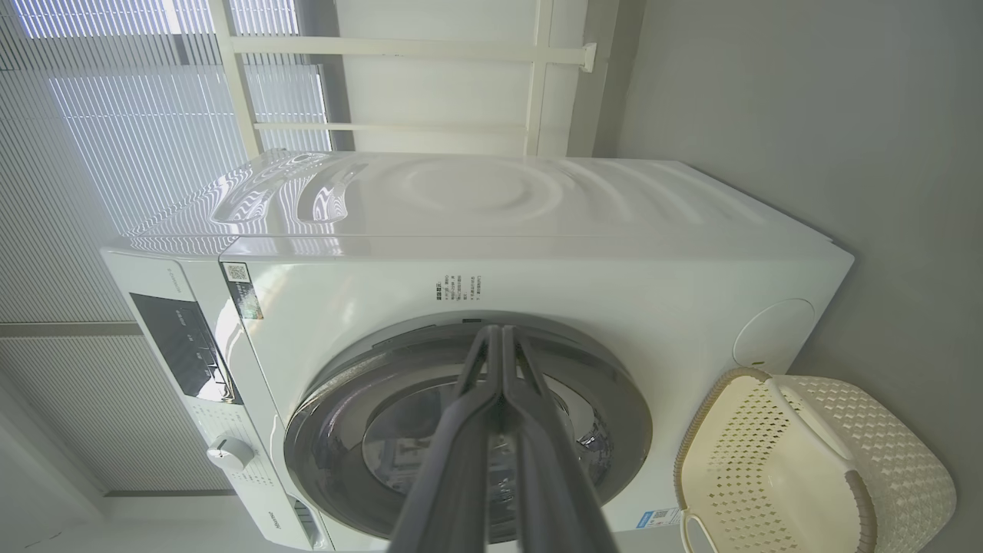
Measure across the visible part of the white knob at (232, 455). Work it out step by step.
Real span ≈ 5.3 cm
Endpoints: (212, 444), (247, 464)
Span in the image = √((247 − 212)² + (464 − 444)²) = 40 px
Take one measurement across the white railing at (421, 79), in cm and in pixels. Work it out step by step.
Real span ≈ 92.8 cm
Endpoints: (226, 79), (544, 79)
Span in the image = 544 − 226 = 318 px
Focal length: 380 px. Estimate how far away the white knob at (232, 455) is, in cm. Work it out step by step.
Depth = focal length × real span ÷ span in the image = 380 × 5.3 ÷ 40 = 50.4 cm
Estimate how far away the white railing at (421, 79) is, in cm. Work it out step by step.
Depth = focal length × real span ÷ span in the image = 380 × 92.8 ÷ 318 = 110.9 cm
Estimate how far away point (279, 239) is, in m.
0.40
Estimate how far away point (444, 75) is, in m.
1.16
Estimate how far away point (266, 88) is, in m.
1.15
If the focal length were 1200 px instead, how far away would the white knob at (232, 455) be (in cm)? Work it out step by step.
Depth = focal length × real span ÷ span in the image = 1200 × 5.3 ÷ 40 = 159.0 cm
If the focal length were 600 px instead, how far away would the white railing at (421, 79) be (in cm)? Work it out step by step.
Depth = focal length × real span ÷ span in the image = 600 × 92.8 ÷ 318 = 175.1 cm
